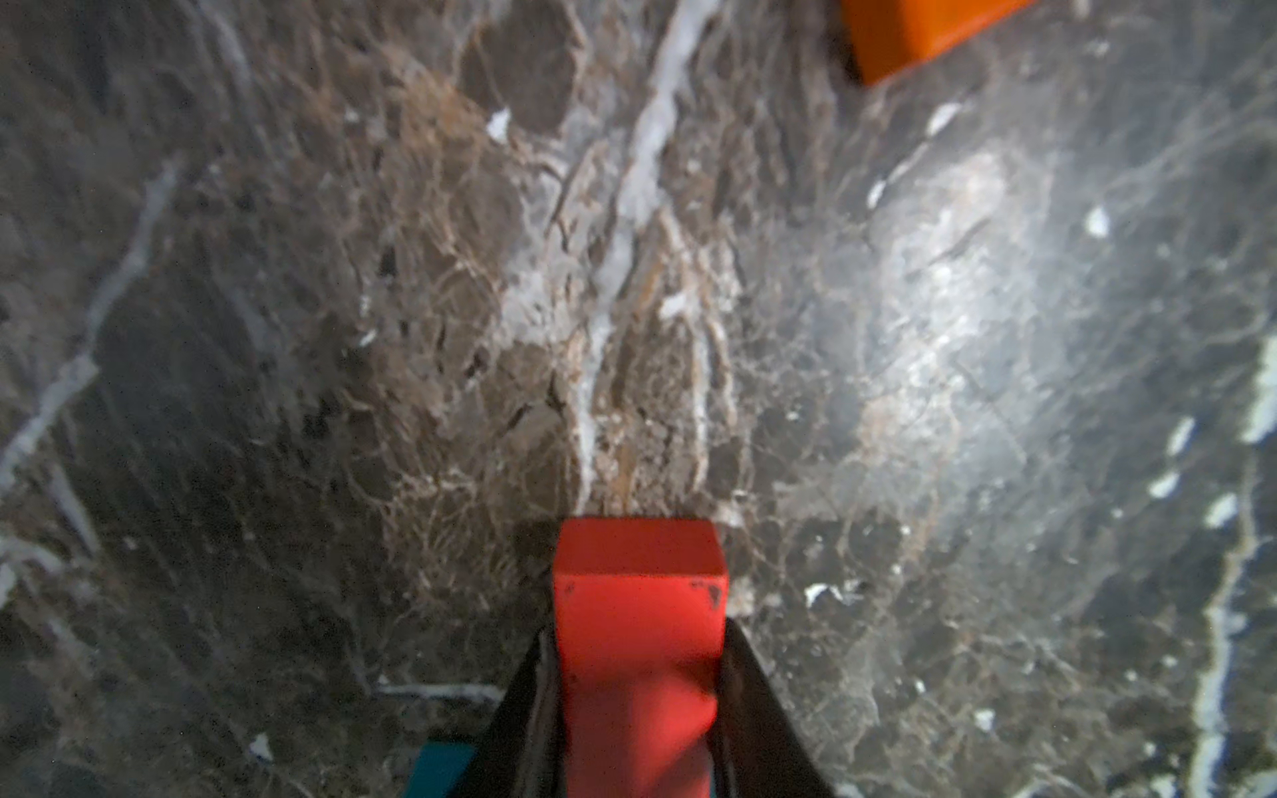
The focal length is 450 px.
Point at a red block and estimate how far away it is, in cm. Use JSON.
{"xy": [640, 572], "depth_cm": 7.4}
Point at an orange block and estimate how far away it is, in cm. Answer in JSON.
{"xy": [902, 31], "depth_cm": 5.1}
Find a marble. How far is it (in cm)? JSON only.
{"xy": [552, 259], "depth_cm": 7.3}
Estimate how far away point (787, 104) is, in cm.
6.5
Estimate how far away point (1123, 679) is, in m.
0.096
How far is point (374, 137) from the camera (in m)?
0.068
